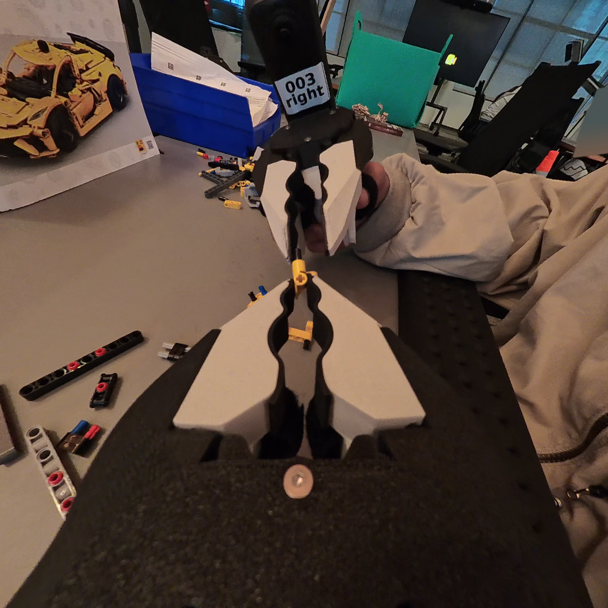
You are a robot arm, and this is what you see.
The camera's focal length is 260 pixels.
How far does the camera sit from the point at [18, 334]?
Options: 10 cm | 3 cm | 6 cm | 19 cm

19 cm

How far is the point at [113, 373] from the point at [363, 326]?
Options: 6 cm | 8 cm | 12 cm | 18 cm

18 cm

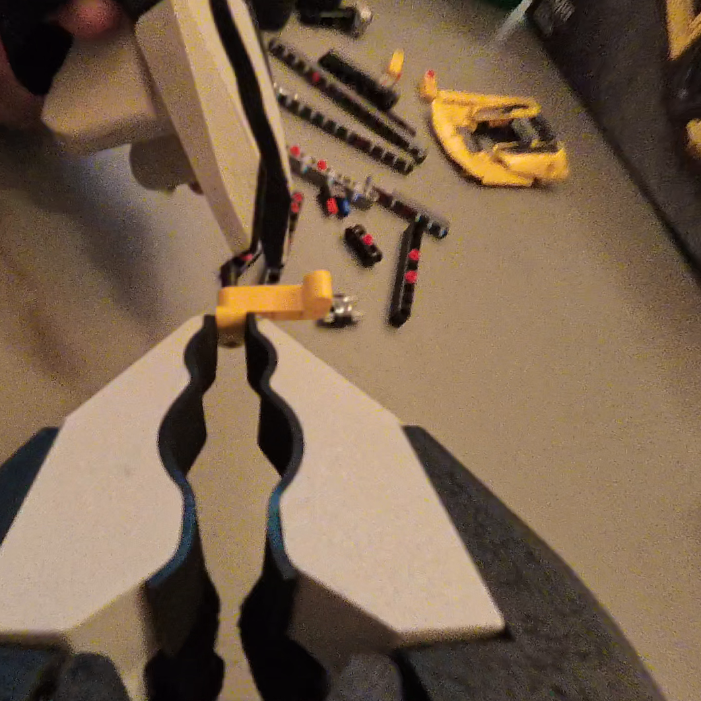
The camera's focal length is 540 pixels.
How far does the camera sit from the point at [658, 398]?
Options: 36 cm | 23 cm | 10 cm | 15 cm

36 cm

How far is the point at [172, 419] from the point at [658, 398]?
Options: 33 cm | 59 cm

33 cm

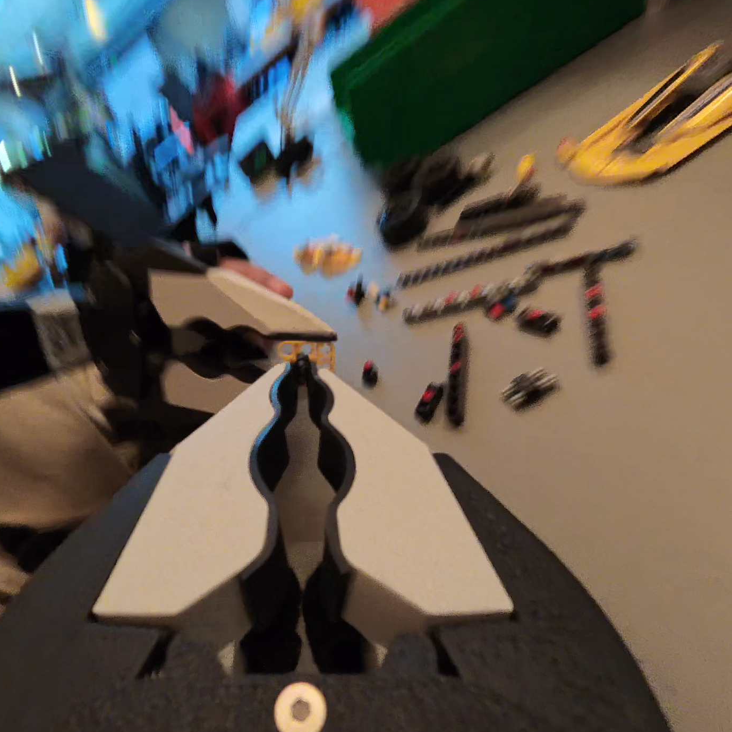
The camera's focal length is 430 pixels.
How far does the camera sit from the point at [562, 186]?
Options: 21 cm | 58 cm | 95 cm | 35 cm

35 cm

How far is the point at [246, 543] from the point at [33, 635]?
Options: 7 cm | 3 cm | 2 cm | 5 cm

3 cm

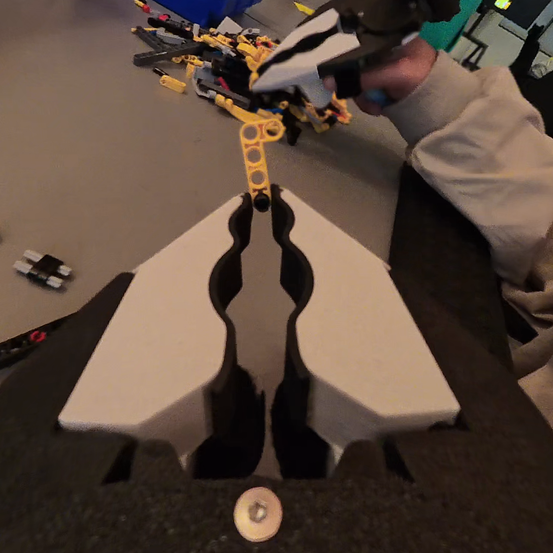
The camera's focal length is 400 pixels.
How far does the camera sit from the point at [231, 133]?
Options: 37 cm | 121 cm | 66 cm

37 cm

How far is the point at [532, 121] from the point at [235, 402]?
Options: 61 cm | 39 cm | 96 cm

39 cm

